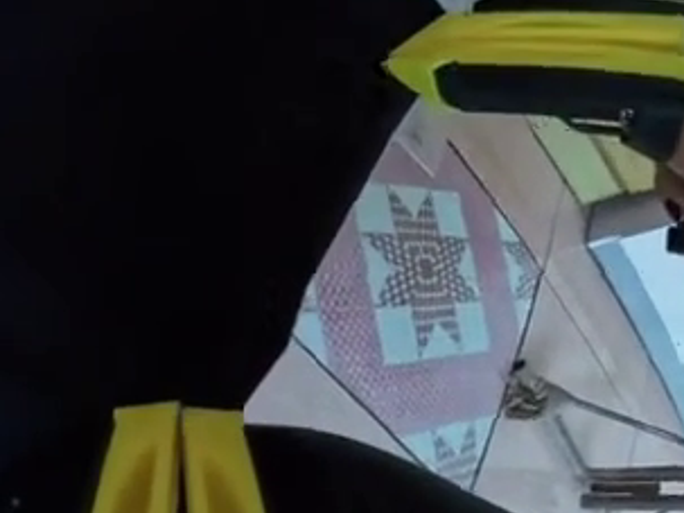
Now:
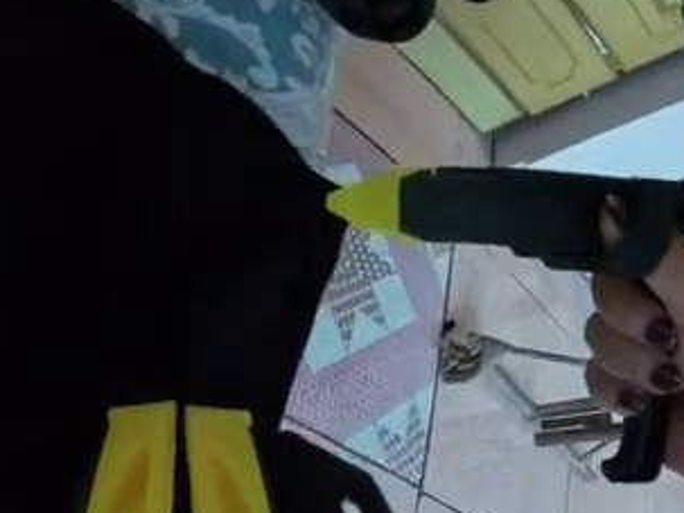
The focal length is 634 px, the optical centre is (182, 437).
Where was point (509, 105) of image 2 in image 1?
[612, 183]
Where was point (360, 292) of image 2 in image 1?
[442, 307]
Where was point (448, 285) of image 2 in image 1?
[524, 330]
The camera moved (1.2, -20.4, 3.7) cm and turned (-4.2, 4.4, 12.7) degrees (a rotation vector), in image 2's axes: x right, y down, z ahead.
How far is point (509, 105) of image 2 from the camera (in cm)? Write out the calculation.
In image 1: (612, 183)
Lens distortion: too large to triangulate
Depth by eye ≈ 175.2 cm
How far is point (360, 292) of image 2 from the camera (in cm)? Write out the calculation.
In image 1: (442, 307)
Lens distortion: too large to triangulate
Depth by eye ≈ 141.6 cm
